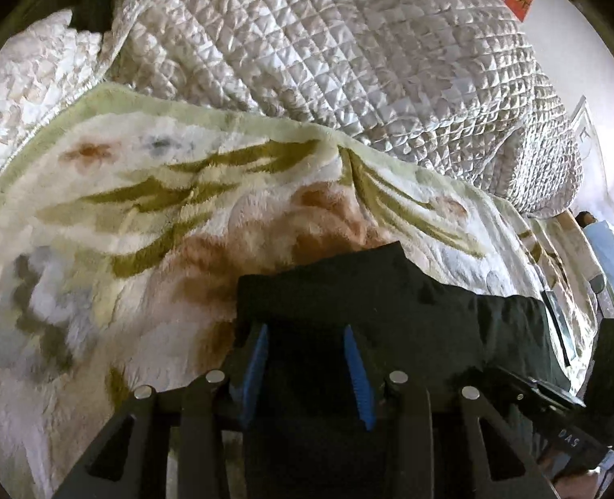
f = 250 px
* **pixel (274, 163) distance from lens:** 25.1cm.
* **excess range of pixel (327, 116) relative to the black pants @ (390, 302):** 21.5cm.
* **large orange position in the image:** Not in view.
